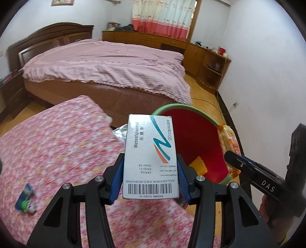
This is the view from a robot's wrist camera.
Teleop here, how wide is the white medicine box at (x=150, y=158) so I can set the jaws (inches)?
1.9
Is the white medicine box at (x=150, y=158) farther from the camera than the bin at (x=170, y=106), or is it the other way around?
bin
